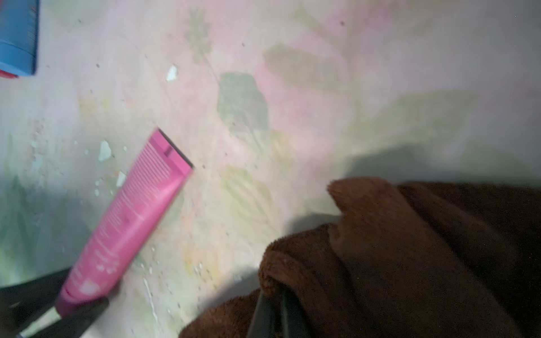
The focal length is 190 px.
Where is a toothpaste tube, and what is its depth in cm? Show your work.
Location: (162, 168)
Opposite edges: (67, 314), (175, 147)
Apparent size = √((175 − 67)² + (314 − 147)²) = 199 px
Real size ≈ 13.7 cm
Distance = focal length × real size / apparent size = 190 × 13.7 / 199 = 13.1 cm
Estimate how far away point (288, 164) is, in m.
0.103
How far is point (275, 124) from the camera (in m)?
0.106
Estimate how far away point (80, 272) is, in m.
0.137
